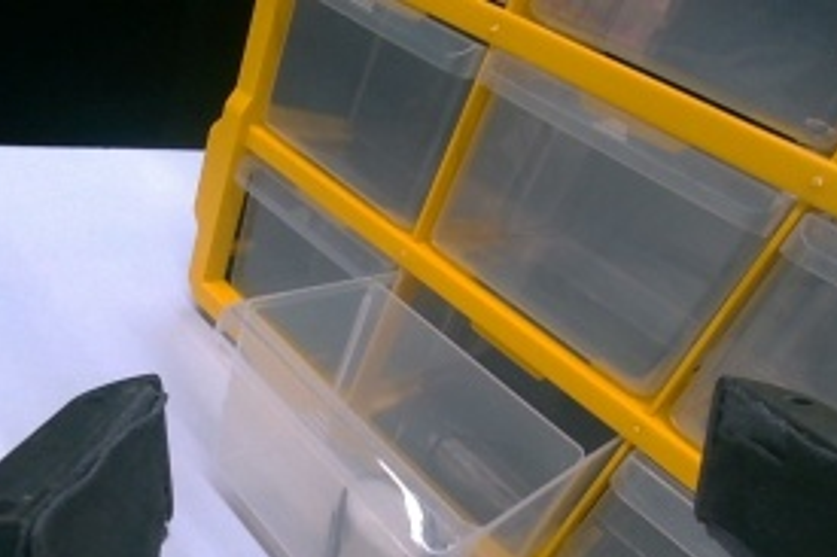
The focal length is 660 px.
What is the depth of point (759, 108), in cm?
19.8
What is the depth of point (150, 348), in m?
0.360
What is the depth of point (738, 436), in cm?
9.0
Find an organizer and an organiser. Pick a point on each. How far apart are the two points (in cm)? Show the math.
Organizer: at (518, 120), depth: about 24.8 cm
Organiser: at (607, 226), depth: about 23.4 cm
Offset in the image plane: about 5.1 cm
Depth offset = 24.8 - 23.4 = 1.4 cm
Straight-line distance = sqrt(offset in the image plane^2 + depth offset^2) = sqrt(5.1^2 + 1.4^2) = 5.3 cm
